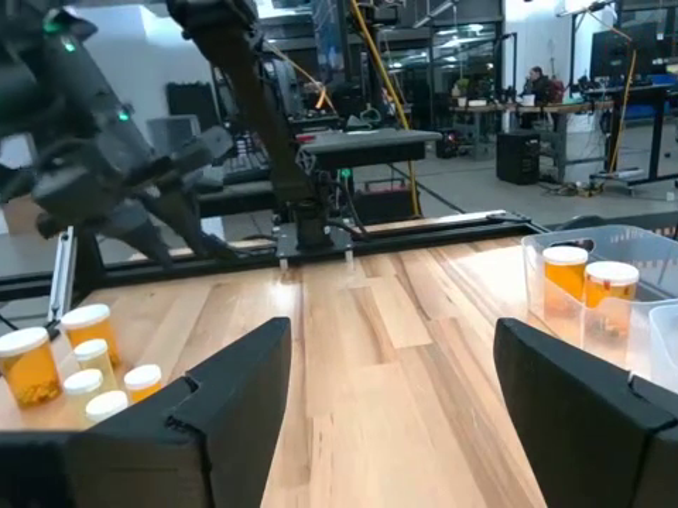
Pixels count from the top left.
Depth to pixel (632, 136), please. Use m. 4.492 m
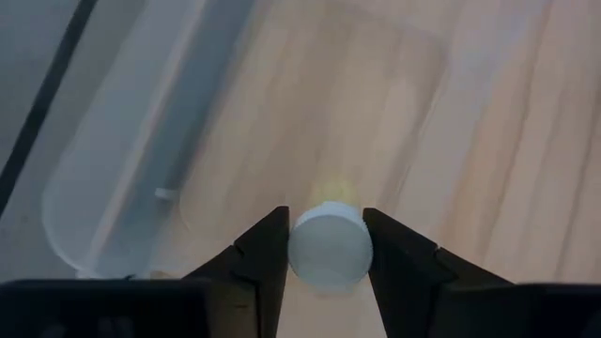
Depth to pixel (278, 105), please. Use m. 0.180 m
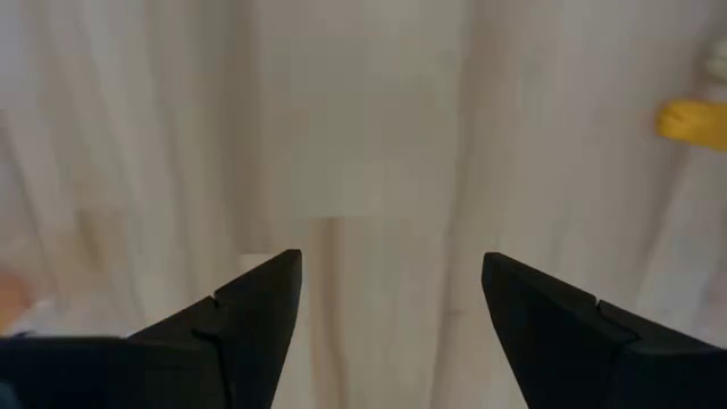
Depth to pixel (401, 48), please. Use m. 0.189 m
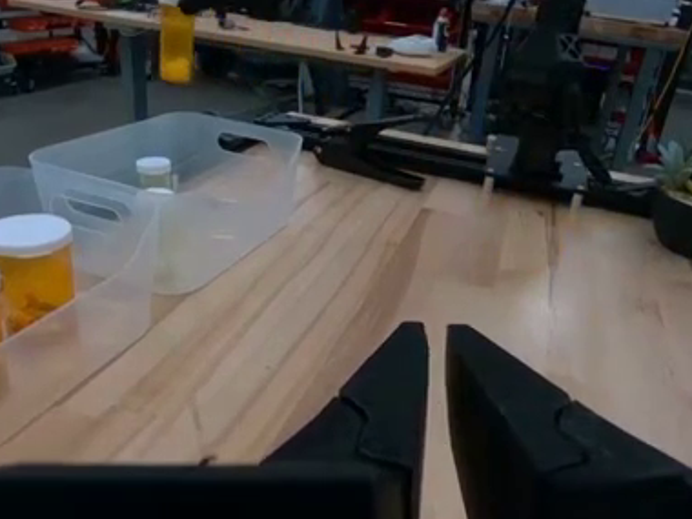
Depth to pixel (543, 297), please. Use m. 0.481 m
